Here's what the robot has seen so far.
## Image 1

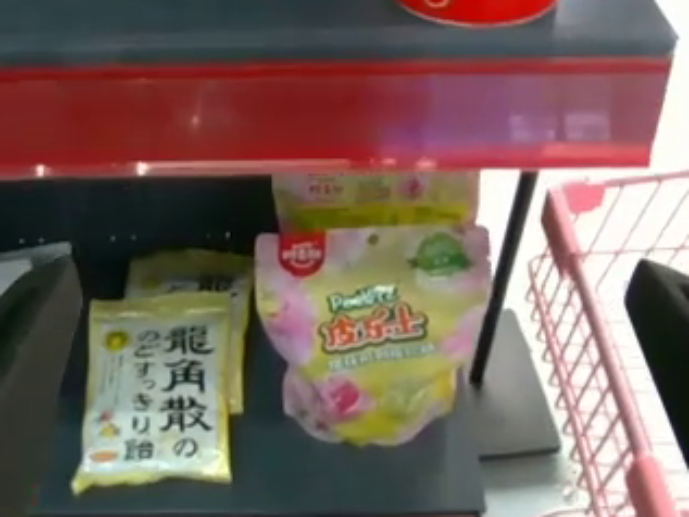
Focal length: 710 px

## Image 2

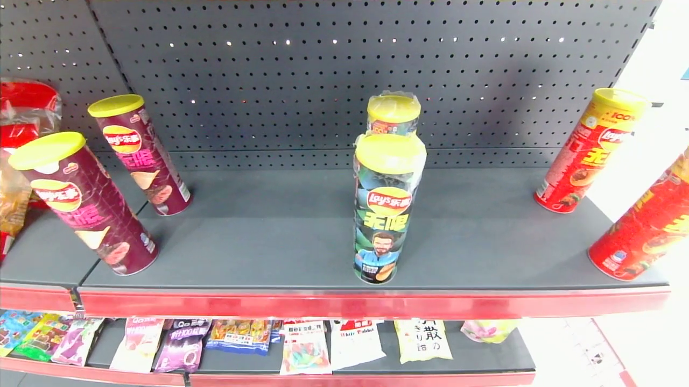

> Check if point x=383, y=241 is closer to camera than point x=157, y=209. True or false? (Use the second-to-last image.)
True.
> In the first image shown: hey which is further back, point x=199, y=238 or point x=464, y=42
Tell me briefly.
Between point x=199, y=238 and point x=464, y=42, the object deeper in the scene is point x=199, y=238.
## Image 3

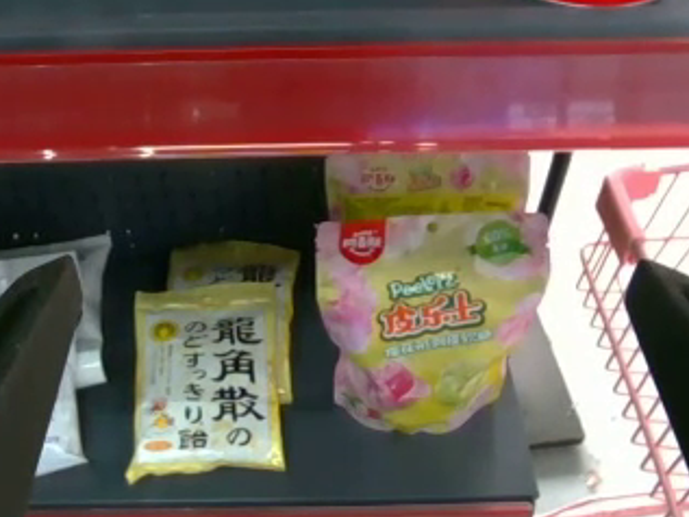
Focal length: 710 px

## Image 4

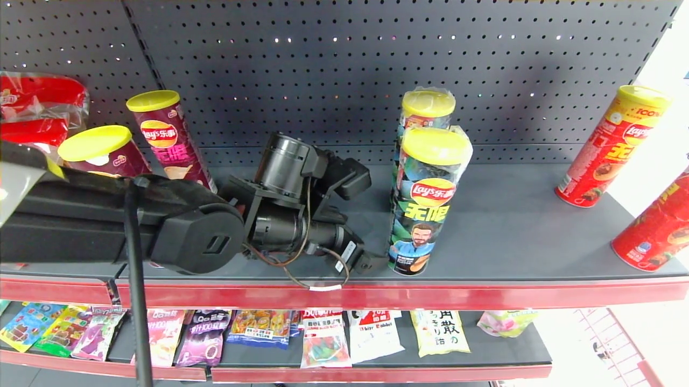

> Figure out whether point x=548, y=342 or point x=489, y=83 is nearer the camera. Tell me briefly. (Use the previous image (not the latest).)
Between point x=489, y=83 and point x=548, y=342, the one closer to the camera is point x=489, y=83.
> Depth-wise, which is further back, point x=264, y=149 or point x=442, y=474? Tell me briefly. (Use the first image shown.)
Between point x=264, y=149 and point x=442, y=474, the more distant from the lens is point x=442, y=474.
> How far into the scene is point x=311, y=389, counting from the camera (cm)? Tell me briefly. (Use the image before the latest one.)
Point x=311, y=389 is at a depth of 66.5 cm.
